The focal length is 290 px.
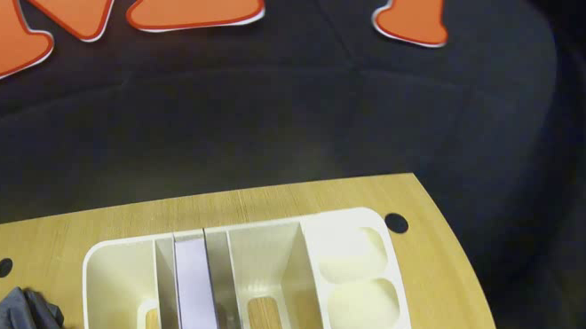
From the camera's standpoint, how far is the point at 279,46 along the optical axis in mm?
344

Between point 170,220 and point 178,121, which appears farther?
point 170,220

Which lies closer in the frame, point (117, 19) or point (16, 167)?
point (117, 19)

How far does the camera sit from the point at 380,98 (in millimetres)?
473

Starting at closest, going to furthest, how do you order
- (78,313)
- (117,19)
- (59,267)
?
(117,19) < (78,313) < (59,267)

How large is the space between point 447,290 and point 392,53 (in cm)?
49.4

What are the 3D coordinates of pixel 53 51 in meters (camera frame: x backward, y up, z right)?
(-0.222, 0.177, -0.251)

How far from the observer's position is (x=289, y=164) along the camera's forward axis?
1.854 ft

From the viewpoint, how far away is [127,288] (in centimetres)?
30.9

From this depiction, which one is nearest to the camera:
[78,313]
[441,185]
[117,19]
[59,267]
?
[117,19]

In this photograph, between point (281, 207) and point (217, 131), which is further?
point (281, 207)

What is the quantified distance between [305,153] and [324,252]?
28.0 cm

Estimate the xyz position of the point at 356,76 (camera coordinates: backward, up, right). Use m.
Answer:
(-0.420, 0.157, 0.106)

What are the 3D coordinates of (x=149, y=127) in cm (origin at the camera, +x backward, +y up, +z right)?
(-38.1, 7.1, -20.4)

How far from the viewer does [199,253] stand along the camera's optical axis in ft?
0.729

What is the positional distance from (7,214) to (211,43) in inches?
23.88

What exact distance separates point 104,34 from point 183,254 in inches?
11.42

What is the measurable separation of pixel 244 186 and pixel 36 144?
41.1 cm

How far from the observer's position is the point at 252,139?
0.477 metres

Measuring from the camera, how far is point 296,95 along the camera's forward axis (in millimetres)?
423

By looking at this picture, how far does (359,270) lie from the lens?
0.968ft

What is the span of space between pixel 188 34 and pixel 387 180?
22.59 inches

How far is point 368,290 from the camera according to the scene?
0.933 feet
